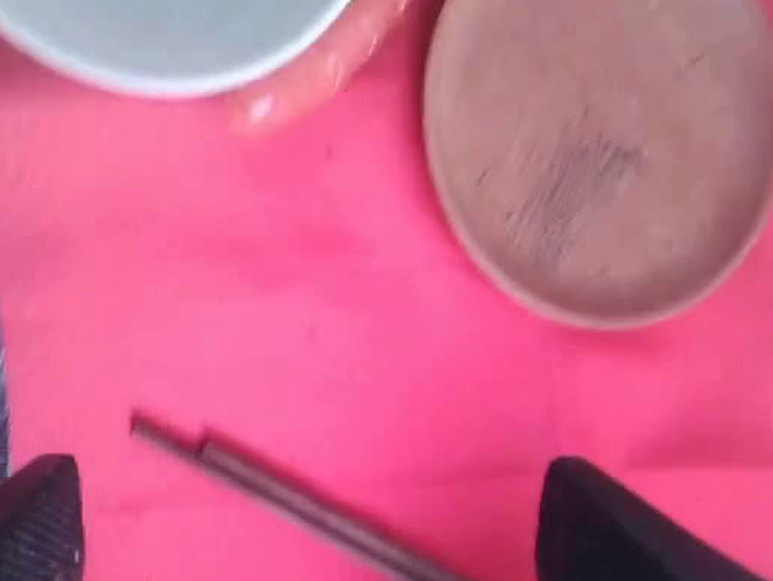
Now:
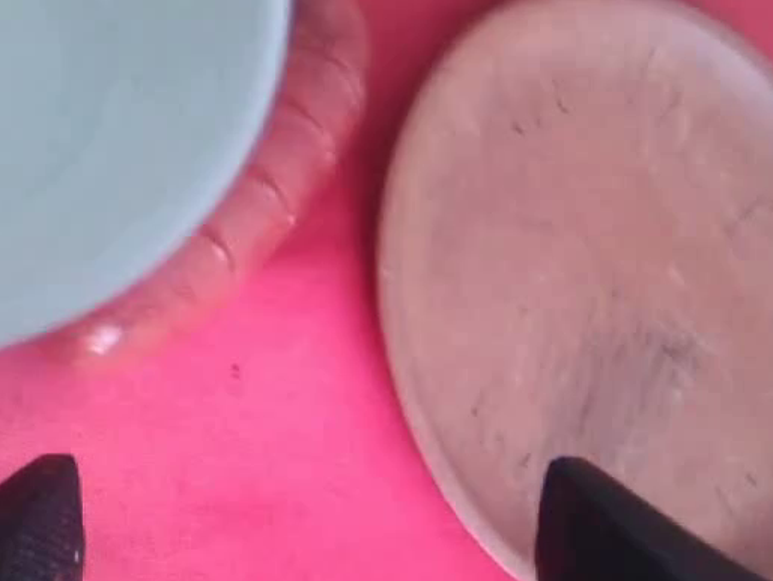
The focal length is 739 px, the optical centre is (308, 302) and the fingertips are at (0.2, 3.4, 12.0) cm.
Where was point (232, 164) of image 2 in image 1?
out of view
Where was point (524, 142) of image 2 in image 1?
[536, 2]
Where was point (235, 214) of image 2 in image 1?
[344, 30]
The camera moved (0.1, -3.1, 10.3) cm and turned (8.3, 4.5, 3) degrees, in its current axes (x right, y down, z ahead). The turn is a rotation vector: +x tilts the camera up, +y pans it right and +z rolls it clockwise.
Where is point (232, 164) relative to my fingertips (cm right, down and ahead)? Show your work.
In image 1: out of view, so can't triangulate
Depth ≈ 11.2 cm
Right of the camera = (x - centre x) * depth / focal length = (232 - 308) * 11.2 / 739 = -1.2 cm
Down from the camera = (y - centre y) * depth / focal length = (164 - 302) * 11.2 / 739 = -2.1 cm
Offset = (right, down, depth) - fingertips = (-1.2, -2.1, 11.2) - (0.2, 3.4, 12.0) = (-1.4, -5.5, -0.8) cm
Between the fingers? no
